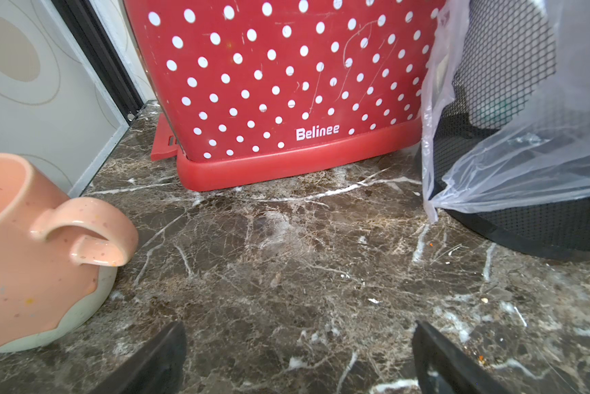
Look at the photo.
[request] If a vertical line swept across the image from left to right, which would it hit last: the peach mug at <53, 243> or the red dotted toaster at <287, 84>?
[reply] the red dotted toaster
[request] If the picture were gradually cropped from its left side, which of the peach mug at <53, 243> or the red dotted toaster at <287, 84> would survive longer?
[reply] the red dotted toaster
